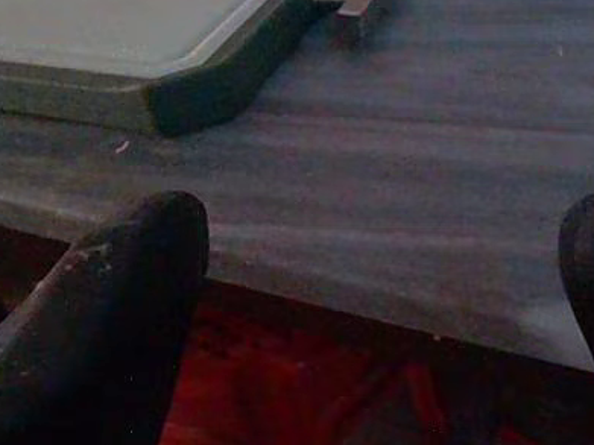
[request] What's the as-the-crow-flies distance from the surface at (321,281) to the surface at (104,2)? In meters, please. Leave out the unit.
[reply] 0.173
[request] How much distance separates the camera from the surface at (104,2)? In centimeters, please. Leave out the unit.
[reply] 26.3
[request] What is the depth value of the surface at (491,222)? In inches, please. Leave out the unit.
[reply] 6.4
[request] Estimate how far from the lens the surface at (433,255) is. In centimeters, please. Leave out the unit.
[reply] 15.7
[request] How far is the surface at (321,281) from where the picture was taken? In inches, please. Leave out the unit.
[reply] 6.3
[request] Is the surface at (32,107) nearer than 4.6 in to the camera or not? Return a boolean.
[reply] False
